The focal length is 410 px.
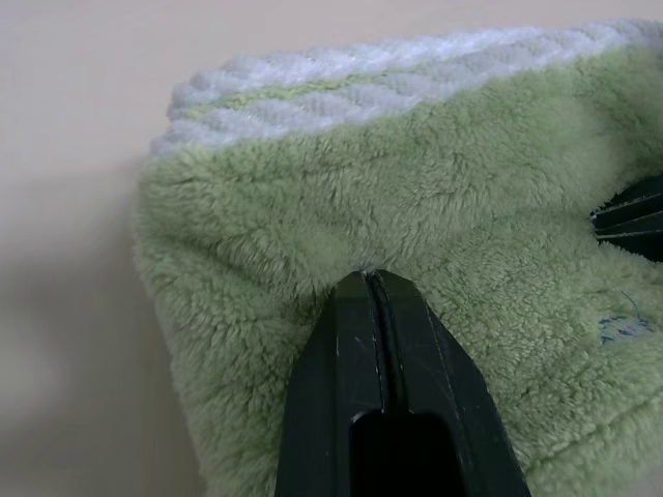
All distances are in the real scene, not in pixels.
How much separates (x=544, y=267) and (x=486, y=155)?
0.031 m

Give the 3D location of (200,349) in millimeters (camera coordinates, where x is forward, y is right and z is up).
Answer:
(74, -24, -18)

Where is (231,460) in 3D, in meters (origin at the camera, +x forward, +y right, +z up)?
(0.068, -0.017, -0.035)

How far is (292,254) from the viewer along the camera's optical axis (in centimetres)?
8.6

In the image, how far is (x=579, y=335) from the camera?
8.8 cm

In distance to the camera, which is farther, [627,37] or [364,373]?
[627,37]

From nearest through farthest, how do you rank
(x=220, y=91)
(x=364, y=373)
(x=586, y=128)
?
1. (x=364, y=373)
2. (x=220, y=91)
3. (x=586, y=128)

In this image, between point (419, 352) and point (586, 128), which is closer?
point (419, 352)

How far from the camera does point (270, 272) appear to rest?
8.3cm

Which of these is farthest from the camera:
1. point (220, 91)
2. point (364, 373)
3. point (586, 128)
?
point (586, 128)

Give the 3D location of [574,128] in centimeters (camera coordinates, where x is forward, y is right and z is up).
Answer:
(11.5, 6.9, 3.5)

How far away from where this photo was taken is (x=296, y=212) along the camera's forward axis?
0.088 m

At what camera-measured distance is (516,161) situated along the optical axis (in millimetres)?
105

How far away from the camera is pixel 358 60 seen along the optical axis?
0.104m

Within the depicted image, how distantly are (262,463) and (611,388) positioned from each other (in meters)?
0.064

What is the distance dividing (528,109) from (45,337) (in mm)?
134

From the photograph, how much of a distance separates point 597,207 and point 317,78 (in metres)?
0.085

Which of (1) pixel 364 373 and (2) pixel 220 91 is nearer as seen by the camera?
(1) pixel 364 373

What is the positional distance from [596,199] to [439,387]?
0.086 m

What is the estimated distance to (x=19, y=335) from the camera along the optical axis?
0.313 ft

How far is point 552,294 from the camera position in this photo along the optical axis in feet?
0.313

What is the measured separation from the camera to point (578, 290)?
9.8cm

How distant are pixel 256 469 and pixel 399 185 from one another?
6.4cm
